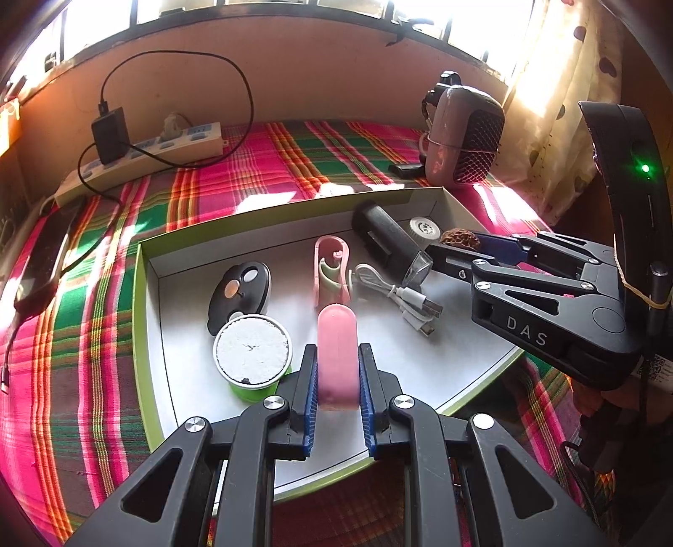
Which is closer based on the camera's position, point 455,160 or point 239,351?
point 239,351

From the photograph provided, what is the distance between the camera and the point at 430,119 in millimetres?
268

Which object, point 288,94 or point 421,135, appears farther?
point 421,135

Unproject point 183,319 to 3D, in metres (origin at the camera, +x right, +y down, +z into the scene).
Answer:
(-0.090, 0.020, 0.133)

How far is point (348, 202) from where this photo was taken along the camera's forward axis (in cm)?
17.6

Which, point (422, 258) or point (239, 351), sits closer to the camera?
point (239, 351)

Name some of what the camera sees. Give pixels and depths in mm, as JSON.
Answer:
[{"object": "pink plastic clip", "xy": [337, 353], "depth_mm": 108}, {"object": "green-edged cardboard tray", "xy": [143, 294], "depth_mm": 112}]

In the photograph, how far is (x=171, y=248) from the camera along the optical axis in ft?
0.44

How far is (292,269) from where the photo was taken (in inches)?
6.61

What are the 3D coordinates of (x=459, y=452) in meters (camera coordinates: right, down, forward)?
(0.038, 0.052, 0.062)

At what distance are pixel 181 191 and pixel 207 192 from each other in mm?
31

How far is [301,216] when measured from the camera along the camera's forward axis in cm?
16.7

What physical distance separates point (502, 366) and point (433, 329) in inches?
2.01

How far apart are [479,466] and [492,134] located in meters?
0.33

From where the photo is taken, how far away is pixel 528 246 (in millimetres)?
139

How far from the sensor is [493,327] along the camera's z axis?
0.10 metres

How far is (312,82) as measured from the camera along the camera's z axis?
12.86 inches

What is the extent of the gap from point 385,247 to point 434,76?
18.48 inches
